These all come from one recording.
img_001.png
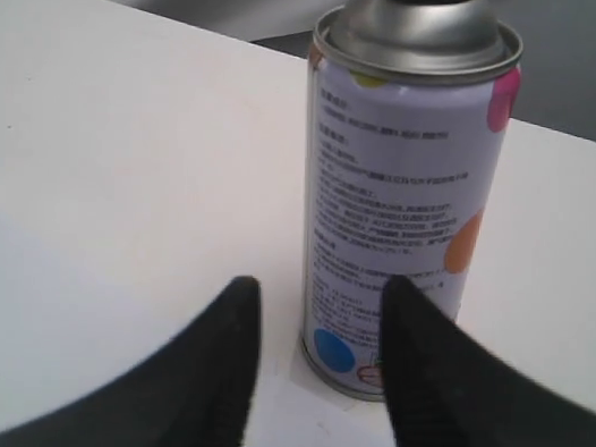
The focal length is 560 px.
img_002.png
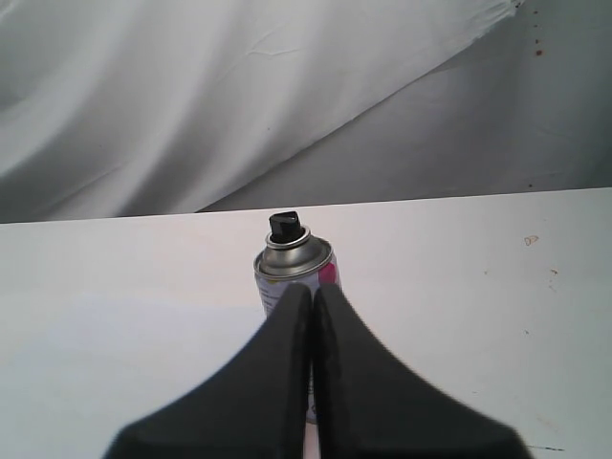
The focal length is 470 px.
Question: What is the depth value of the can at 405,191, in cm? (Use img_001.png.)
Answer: Around 15.2 centimetres

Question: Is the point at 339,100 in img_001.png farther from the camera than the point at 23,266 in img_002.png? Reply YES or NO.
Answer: NO

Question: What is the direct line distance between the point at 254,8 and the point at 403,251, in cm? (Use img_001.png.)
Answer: Around 65.8 centimetres

